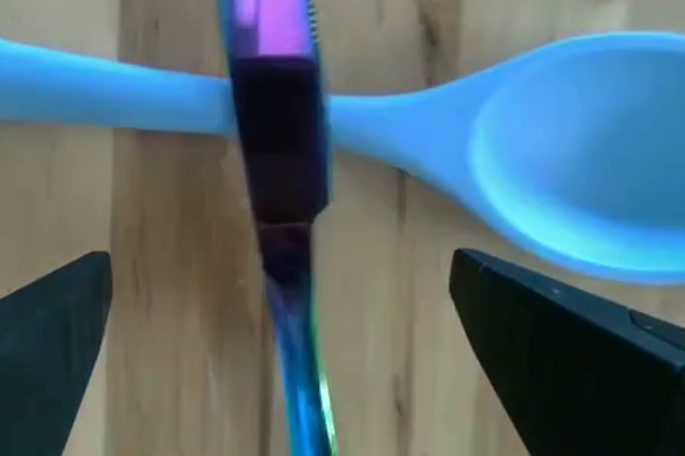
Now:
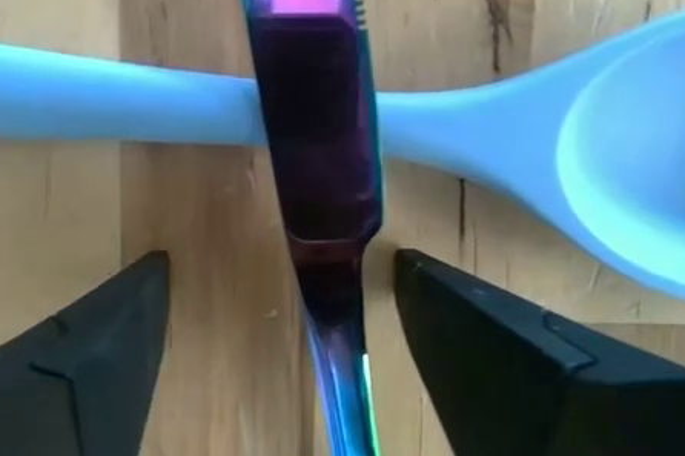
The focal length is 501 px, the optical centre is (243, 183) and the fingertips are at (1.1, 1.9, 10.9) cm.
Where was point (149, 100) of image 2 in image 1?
[141, 94]
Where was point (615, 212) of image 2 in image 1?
[520, 200]
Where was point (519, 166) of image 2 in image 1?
[445, 161]
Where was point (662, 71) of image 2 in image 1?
[560, 84]
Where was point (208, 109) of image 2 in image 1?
[189, 103]
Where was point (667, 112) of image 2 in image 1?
[559, 117]
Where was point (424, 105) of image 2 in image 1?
[370, 105]
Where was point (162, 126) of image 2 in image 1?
[150, 116]
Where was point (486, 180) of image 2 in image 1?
[419, 171]
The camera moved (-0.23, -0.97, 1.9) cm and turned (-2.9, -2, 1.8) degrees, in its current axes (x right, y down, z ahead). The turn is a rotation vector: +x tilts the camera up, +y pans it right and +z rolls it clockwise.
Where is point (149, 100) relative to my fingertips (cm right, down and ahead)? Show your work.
In image 1: (141, 94)
Lens distortion: small
Corrected for the turn = (141, 94) rotated by (2.9, 2, -1.8) degrees = (155, 71)
Parallax in y = 71 - 100 = -29 px
Pixels from centre = 71 - 183 = -112 px
Depth = (focal length * move down - pixels from centre * move ahead) / parallax = (501 * (-0.97) - (-112) * 1.9) / (-29) = (-485.97 - (-212.8)) / (-29) = -273.17 / (-29) = 9.4 cm
Right of the camera = (x - centre x) * depth / focal length = (149 - 243) * 9.4 / 501 = -1.8 cm
Down from the camera = (y - centre y) * depth / focal length = (100 - 183) * 9.4 / 501 = -1.6 cm
Offset = (right, down, depth) - fingertips = (-1.8, -1.6, 9.4) - (1.1, 1.9, 10.9) = (-2.9, -3.5, -1.5) cm
Between the fingers? no
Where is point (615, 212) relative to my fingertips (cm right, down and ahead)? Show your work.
In image 1: (520, 200)
Lens distortion: small
Corrected for the turn = (520, 200) rotated by (2.9, 2, -1.8) degrees = (543, 166)
Parallax in x = 543 - 615 = -72 px
Pixels from centre = 543 - 243 = 300 px
Depth = (focal length * move right - pixels from centre * move ahead) / parallax = (501 * (-0.23) - 300 * 1.9) / (-72) = (-115.23 - 570) / (-72) = -685.23 / (-72) = 9.5 cm
Right of the camera = (x - centre x) * depth / focal length = (615 - 243) * 9.5 / 501 = 7.1 cm
Down from the camera = (y - centre y) * depth / focal length = (212 - 183) * 9.5 / 501 = 0.5 cm
Offset = (right, down, depth) - fingertips = (7.1, 0.5, 9.5) - (1.1, 1.9, 10.9) = (6.0, -1.4, -1.4) cm
Between the fingers? no
